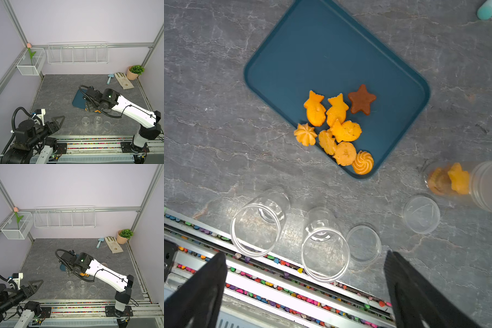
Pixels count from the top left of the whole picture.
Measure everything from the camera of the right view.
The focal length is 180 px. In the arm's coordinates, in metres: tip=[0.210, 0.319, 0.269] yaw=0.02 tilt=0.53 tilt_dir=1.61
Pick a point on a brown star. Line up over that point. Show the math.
Brown star: at (362, 100)
Spot straight below the gripper: (308, 197)
Offset right in the picture ≈ 0.097 m
Offset up in the picture ≈ 0.167 m
Picture right, in the arm's axes = (cos(yaw), sin(yaw)) = (cos(0.02), sin(0.02)) = (1.000, 0.020)
Picture up, in the arm's axes = (-sin(yaw), cos(yaw)) = (-0.020, 1.000)
Move = offset right × picture right + offset up × picture up = 0.097 × (1.000, 0.020) + 0.167 × (-0.020, 1.000) = (0.094, 0.169) m
New position = tip + move = (0.210, 0.319) + (0.094, 0.169) = (0.304, 0.488) m
Length of the move = √(0.094² + 0.169²) = 0.193 m
Lined up to begin with (within 0.02 m)? 0.193 ≥ 0.02, so no
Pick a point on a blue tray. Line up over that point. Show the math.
Blue tray: at (320, 57)
Spot straight below the gripper: (308, 197)
Offset right in the picture ≈ 0.023 m
Offset up in the picture ≈ 0.252 m
Picture right, in the arm's axes = (cos(yaw), sin(yaw)) = (cos(0.02), sin(0.02)) = (1.000, 0.020)
Picture up, in the arm's axes = (-sin(yaw), cos(yaw)) = (-0.020, 1.000)
Move = offset right × picture right + offset up × picture up = 0.023 × (1.000, 0.020) + 0.252 × (-0.020, 1.000) = (0.018, 0.252) m
New position = tip + move = (0.210, 0.319) + (0.018, 0.252) = (0.228, 0.571) m
Length of the move = √(0.018² + 0.252²) = 0.253 m
Lined up to begin with (within 0.02 m)? 0.253 ≥ 0.02, so no
